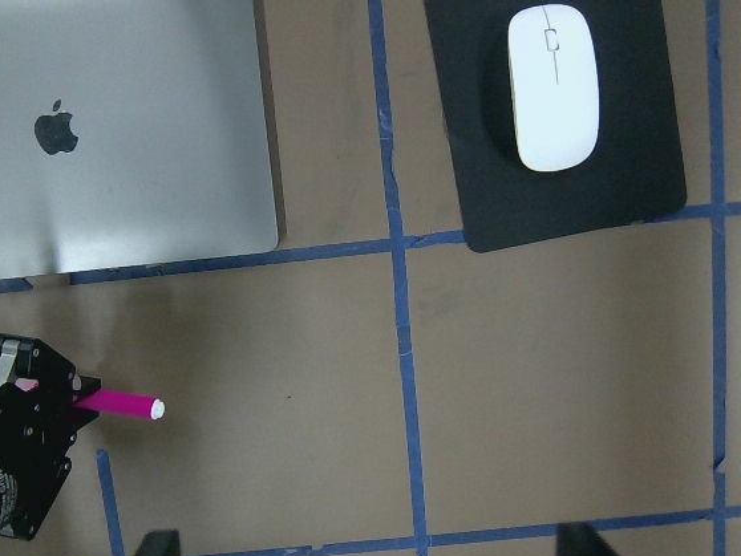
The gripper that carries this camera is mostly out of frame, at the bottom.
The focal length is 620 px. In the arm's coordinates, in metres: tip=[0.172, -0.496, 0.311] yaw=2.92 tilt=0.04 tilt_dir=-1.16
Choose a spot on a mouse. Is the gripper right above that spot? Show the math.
Mouse: pixel (550, 40)
Spot straight below the gripper: (344, 359)
Offset right in the image ≈ 0.143 m
Offset up in the image ≈ 0.221 m
Image right, in the arm's axes = (cos(yaw), sin(yaw)) = (cos(2.92), sin(2.92)) = (-0.976, 0.220)
Image up, in the arm's axes = (-sin(yaw), cos(yaw)) = (-0.220, -0.976)
Move = offset right × image right + offset up × image up = 0.143 × (-0.976, 0.220) + 0.221 × (-0.220, -0.976) = (-0.188, -0.184) m
Target = tip + move = (0.172, -0.496) + (-0.188, -0.184) = (-0.016, -0.680) m
Distance to move = √((-0.188)² + (-0.184)²) = 0.263 m
Lined up (within 0.02 m)? 0.263 ≥ 0.02, so no
